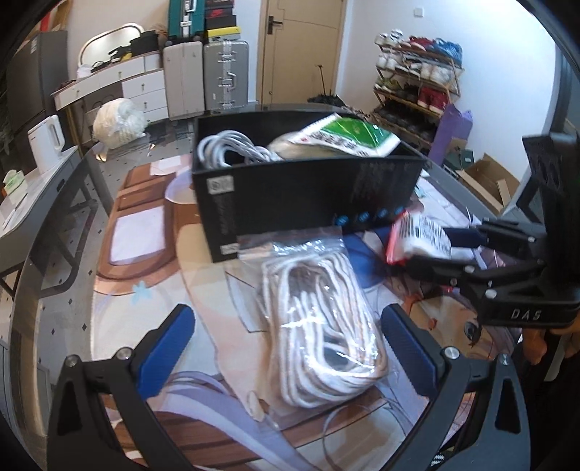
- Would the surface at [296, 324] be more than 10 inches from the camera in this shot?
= nope
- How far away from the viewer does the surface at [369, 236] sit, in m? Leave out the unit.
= 0.191
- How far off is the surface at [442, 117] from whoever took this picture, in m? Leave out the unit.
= 0.994
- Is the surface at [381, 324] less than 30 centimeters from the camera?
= yep
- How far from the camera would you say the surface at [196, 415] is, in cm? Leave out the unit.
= 8.5
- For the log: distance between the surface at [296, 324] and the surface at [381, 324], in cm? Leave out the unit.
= 4.8
